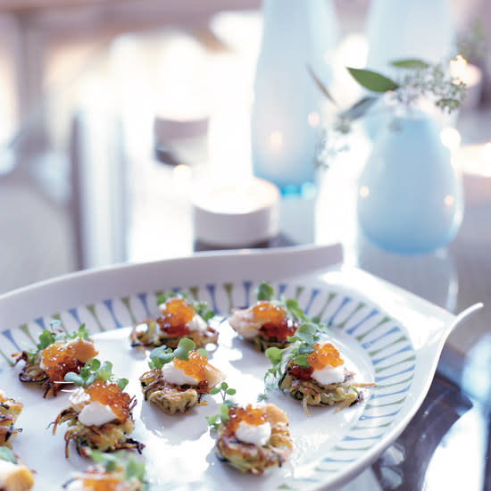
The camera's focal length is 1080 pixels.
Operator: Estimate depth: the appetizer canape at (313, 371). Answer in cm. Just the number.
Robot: 56.9
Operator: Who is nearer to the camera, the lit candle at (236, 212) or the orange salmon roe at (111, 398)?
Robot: orange salmon roe
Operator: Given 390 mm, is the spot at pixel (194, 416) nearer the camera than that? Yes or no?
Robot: no
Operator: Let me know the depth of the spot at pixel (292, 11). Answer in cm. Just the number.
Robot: 77.9
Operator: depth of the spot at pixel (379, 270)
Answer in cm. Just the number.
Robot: 73.1
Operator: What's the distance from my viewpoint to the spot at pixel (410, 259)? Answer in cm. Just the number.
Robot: 74.5
